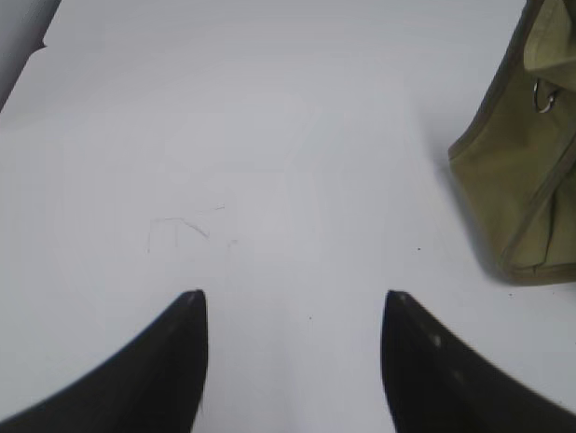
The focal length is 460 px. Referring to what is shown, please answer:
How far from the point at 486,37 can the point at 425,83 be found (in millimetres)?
146

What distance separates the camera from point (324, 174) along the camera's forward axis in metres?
0.424

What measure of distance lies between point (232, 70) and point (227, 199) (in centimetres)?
21.1

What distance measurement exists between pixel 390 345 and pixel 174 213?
31.0 cm

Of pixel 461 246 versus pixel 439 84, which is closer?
pixel 461 246

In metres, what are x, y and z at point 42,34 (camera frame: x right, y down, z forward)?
(-0.352, -0.261, 0.654)

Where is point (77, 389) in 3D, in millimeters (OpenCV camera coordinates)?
(-34, 28, 75)

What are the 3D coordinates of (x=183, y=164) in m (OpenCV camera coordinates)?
(-0.100, -0.049, 0.434)

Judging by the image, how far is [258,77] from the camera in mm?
532

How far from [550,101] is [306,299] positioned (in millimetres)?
203

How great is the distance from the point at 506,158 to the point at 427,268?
10.0cm

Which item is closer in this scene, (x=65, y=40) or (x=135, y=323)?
(x=135, y=323)

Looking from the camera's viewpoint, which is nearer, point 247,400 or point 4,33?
point 247,400

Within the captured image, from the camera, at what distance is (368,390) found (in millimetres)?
296

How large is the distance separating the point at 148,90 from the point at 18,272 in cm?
24.9

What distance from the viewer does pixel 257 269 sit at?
1.166 ft

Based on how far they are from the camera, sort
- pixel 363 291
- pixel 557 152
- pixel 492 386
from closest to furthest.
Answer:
1. pixel 492 386
2. pixel 557 152
3. pixel 363 291

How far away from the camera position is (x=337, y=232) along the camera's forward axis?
0.379m

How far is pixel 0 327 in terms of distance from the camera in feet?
1.065

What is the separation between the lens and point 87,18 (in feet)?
2.069

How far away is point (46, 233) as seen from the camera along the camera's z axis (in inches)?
14.93

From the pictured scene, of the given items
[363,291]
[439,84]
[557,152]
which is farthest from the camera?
[439,84]

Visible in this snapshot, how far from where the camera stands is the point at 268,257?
1.192ft
